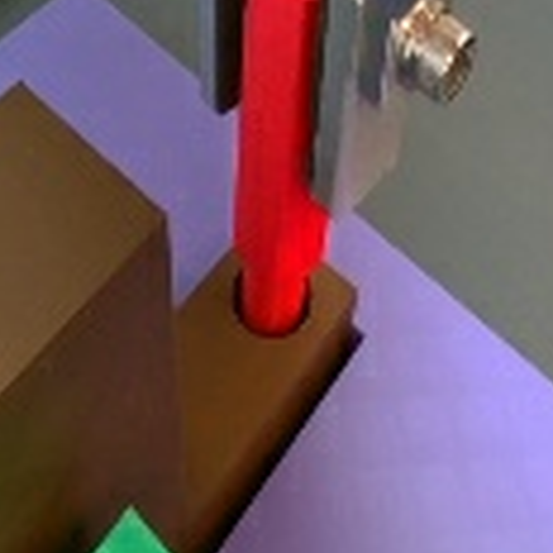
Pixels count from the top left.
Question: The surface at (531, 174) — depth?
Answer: 29.4 cm

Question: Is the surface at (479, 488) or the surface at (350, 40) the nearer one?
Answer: the surface at (350, 40)

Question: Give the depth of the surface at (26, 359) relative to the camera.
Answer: 8.1 cm

